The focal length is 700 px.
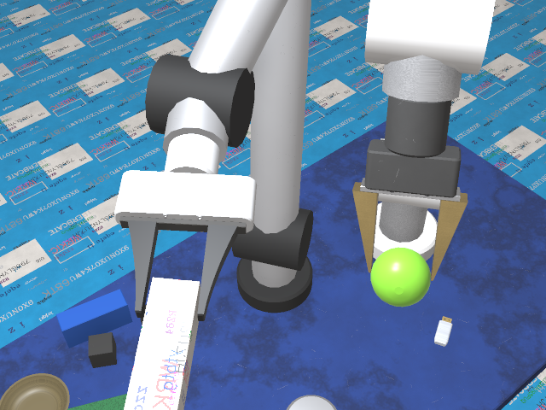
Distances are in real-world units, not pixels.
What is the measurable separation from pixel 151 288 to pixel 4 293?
1391 millimetres

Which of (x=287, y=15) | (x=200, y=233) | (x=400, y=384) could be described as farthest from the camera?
(x=200, y=233)

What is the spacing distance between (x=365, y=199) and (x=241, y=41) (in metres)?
0.216

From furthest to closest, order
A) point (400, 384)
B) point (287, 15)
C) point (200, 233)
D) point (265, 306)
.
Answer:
point (200, 233), point (265, 306), point (400, 384), point (287, 15)

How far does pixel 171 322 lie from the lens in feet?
2.009

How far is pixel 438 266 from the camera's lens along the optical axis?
28.20 inches

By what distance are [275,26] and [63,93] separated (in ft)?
6.051

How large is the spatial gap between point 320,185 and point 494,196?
0.306 metres

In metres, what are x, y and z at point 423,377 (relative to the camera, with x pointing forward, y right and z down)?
(0.988, 0.213, 0.243)

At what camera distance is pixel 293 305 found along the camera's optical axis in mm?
1061

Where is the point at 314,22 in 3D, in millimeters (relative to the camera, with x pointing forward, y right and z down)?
(2745, 162, -715)

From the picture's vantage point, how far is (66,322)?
1.007 metres

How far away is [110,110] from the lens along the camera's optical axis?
94.26 inches

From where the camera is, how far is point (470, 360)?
3.299ft

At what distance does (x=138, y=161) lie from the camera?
2218mm

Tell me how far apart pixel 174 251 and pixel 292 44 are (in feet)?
1.559

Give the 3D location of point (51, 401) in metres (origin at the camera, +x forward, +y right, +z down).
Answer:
(0.969, -0.307, 0.272)

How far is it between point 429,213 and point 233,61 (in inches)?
20.91

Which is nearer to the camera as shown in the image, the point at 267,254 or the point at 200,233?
the point at 267,254

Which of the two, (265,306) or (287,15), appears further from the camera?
(265,306)

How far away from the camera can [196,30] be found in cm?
272.4

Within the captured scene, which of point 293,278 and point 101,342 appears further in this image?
point 293,278

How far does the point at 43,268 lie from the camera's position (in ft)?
6.321
